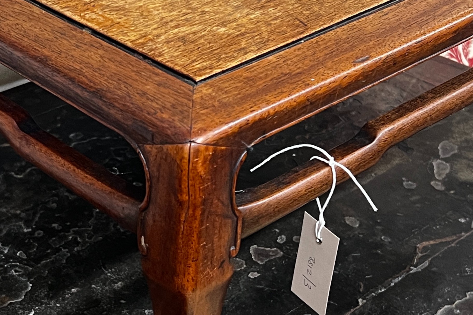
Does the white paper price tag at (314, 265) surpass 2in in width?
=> No
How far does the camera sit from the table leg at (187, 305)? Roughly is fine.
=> ~32in
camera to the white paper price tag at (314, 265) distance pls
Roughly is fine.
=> ~37in
